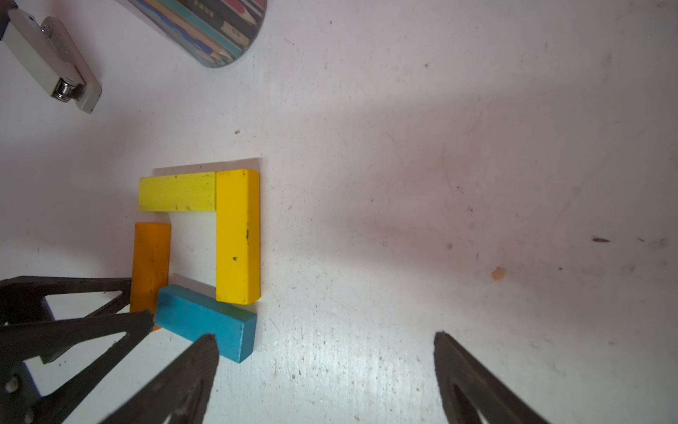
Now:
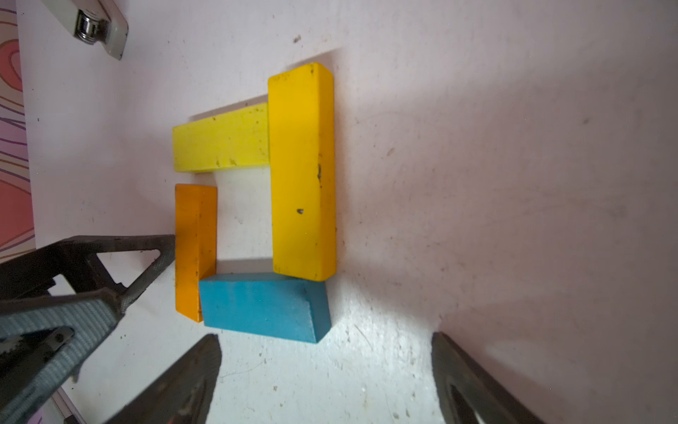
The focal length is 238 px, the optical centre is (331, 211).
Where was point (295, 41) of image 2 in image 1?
[236, 133]
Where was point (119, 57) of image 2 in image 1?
[89, 112]
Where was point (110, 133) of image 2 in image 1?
[71, 171]
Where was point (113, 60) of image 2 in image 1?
[84, 114]
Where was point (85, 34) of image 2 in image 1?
[61, 94]
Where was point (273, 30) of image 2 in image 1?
[221, 122]
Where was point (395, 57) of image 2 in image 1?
[292, 155]
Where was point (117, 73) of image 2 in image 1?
[85, 123]
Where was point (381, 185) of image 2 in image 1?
[285, 227]
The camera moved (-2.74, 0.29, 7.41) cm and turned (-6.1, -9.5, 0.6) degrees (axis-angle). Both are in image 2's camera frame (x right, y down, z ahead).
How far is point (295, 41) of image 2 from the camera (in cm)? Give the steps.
Match in image 1: (236, 133)
Lens distortion: small, but non-square pixels can throw off triangulation
Depth ≈ 12.7 cm
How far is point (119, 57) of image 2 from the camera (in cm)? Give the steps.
Match in image 1: (89, 112)
Lens distortion: small, but non-square pixels can throw off triangulation
Depth ≈ 22.5 cm
